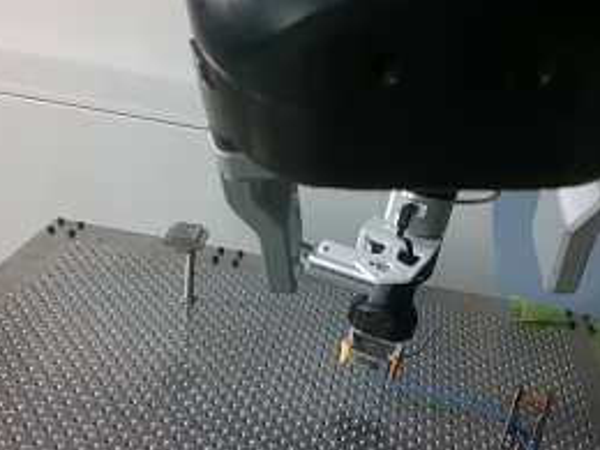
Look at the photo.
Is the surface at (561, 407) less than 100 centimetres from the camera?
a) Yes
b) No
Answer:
a
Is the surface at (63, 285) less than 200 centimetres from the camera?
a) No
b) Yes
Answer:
b
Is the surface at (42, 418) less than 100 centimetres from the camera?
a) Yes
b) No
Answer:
a
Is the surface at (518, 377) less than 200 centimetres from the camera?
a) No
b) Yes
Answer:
b
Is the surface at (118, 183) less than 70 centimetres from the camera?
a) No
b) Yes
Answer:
a
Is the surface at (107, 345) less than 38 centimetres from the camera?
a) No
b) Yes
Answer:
a
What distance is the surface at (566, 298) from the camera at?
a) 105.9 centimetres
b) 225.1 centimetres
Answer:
a
